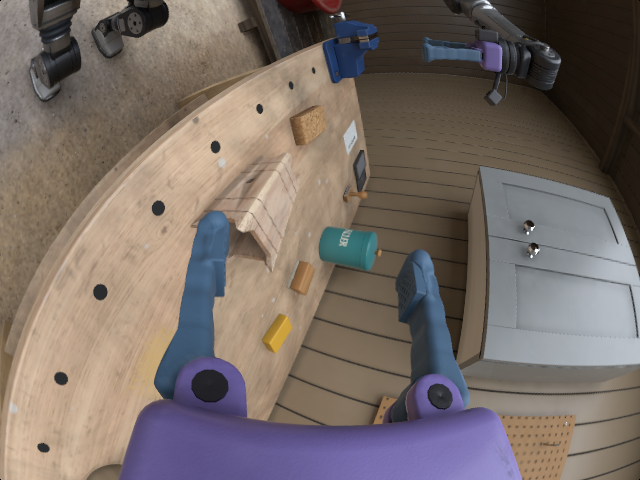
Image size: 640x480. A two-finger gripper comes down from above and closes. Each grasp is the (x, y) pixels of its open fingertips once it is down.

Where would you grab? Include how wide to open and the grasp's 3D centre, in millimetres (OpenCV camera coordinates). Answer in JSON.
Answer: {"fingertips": [[293, 295], [302, 259]], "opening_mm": 88, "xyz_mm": [-52, 88, 564]}

